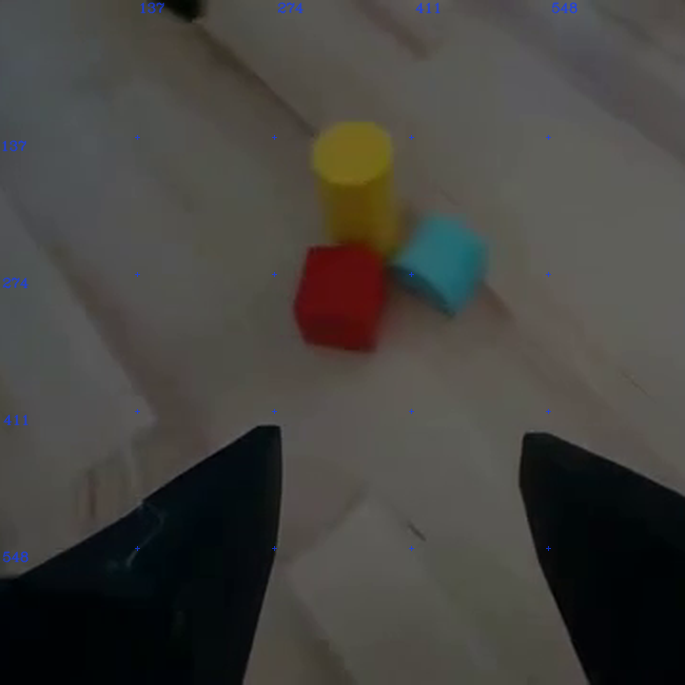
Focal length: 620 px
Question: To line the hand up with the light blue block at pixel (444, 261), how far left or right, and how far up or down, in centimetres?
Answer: Right by 2.7 cm, up by 0.1 cm.

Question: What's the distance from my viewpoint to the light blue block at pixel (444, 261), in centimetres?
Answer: 25.0 cm.

